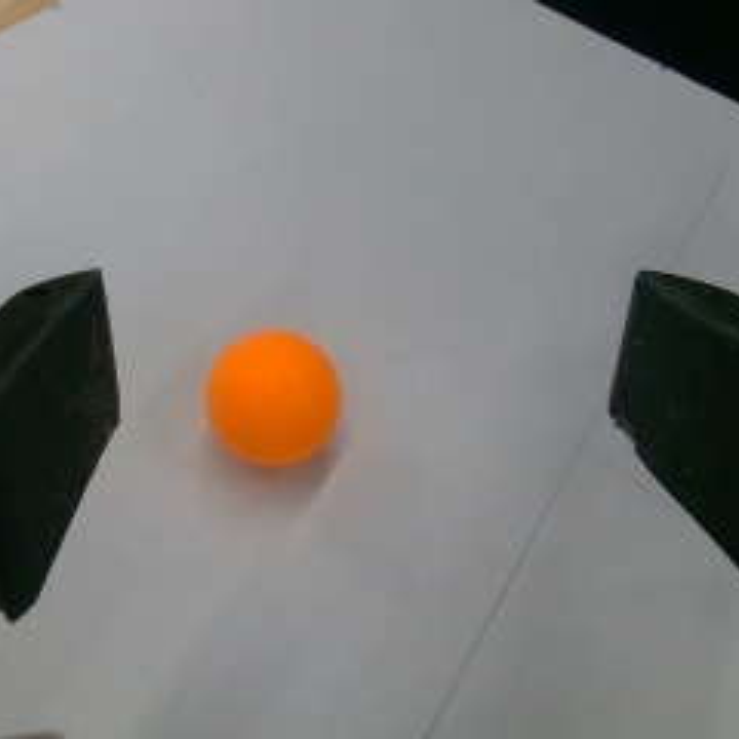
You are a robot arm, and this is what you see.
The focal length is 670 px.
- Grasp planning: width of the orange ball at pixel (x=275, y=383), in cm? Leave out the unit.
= 3.7
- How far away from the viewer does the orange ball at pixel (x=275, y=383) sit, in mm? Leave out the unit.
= 182
